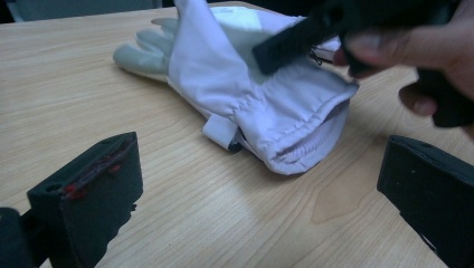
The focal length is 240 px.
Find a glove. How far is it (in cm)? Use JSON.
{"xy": [277, 114], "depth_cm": 17.6}
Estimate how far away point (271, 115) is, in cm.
17.5
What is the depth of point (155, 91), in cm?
24.1
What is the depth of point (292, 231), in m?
0.136
